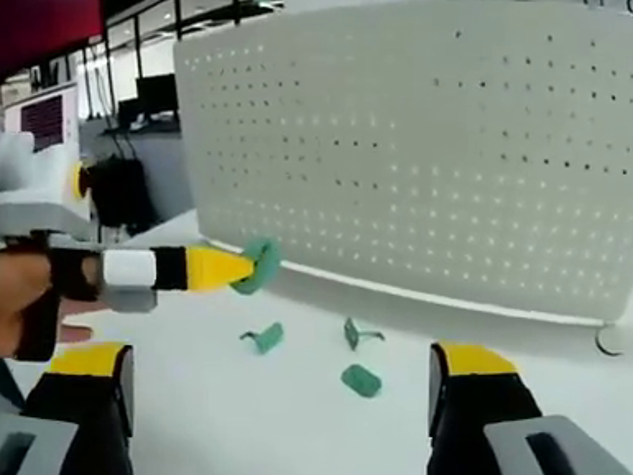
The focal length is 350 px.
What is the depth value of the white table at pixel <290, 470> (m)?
About 0.252 m.
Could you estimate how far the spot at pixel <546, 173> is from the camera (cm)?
About 31.5 cm.
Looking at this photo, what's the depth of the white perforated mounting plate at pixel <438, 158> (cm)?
About 37.1 cm.
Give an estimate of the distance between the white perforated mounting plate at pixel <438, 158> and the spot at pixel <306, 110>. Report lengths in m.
About 0.177 m.
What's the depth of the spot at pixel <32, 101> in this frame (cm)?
About 63.4 cm.
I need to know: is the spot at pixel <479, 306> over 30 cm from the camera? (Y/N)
Y.
